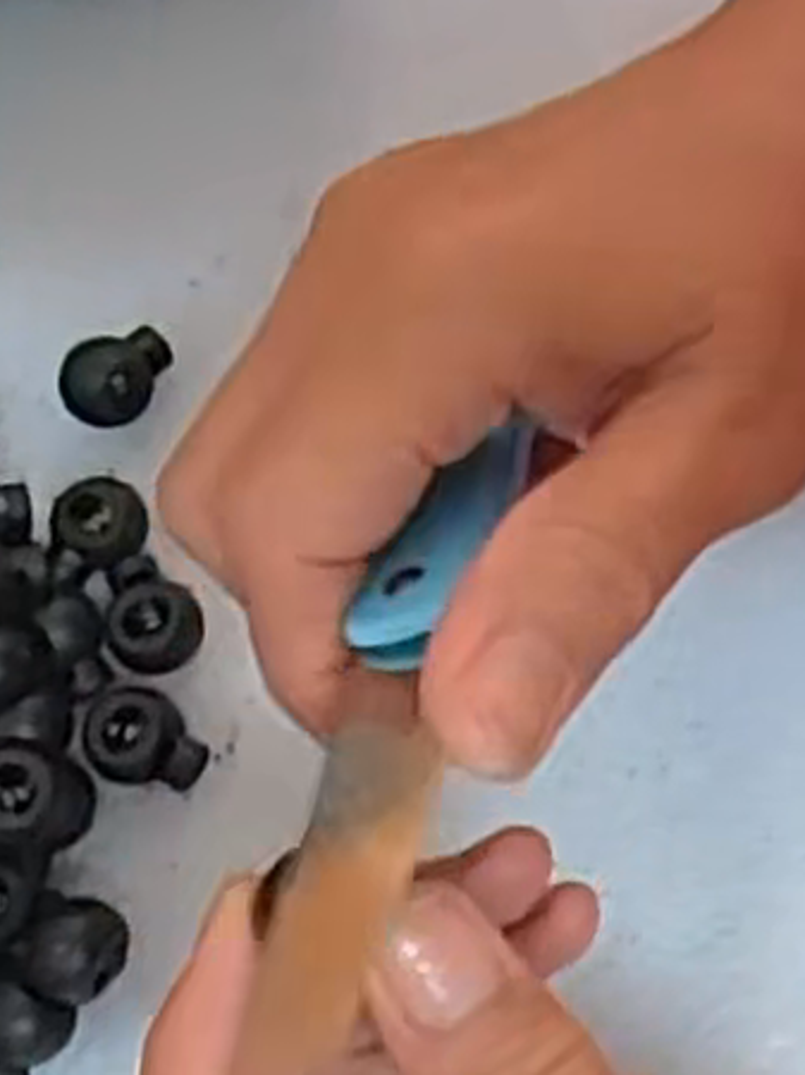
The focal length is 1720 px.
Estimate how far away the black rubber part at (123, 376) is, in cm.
34.0
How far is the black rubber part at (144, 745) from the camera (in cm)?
31.8
